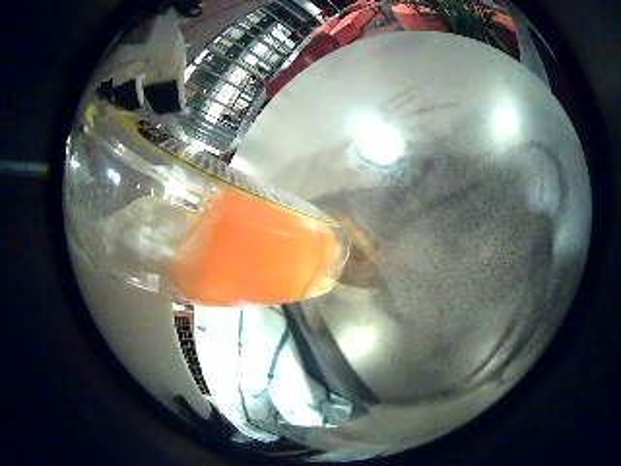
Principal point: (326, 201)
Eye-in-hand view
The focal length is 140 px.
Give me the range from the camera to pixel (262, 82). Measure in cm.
364.6

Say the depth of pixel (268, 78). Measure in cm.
364.5

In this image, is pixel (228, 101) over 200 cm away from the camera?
yes

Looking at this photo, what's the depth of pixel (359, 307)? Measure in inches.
2.7

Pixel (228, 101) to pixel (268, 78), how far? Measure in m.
1.498

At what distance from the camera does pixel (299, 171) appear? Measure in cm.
14.8

